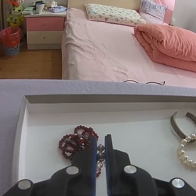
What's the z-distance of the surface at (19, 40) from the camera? about 153.7 cm
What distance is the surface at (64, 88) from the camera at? about 25.1 cm
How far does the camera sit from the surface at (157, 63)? about 106.6 cm
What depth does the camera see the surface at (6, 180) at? about 13.3 cm
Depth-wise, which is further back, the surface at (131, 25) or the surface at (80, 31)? the surface at (131, 25)
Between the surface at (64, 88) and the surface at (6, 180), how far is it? about 16.6 cm
